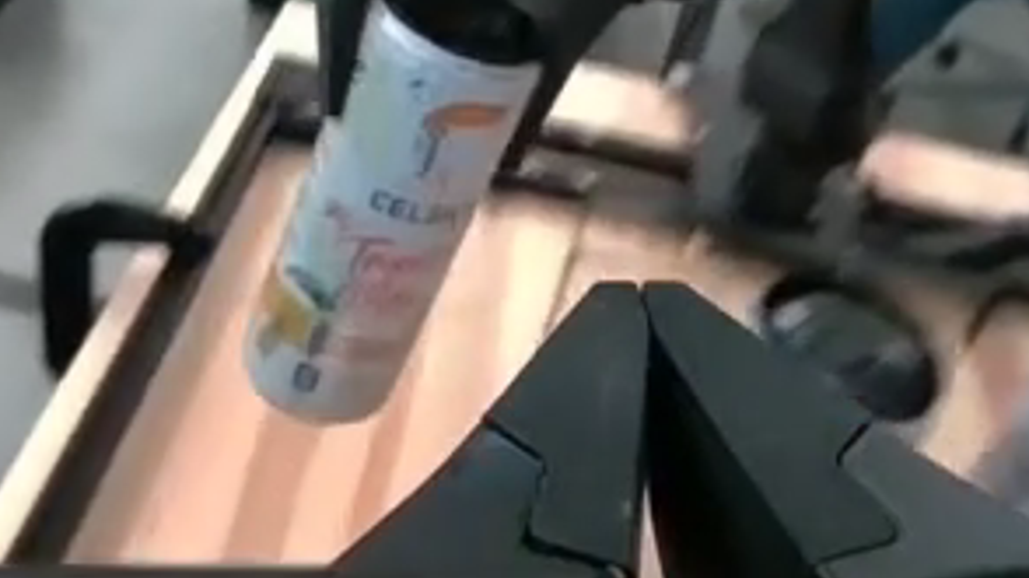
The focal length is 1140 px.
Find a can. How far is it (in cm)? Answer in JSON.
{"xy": [386, 204], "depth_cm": 35.3}
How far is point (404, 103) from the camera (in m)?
0.336
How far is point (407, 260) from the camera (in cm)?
36.5
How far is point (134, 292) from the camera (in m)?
0.648
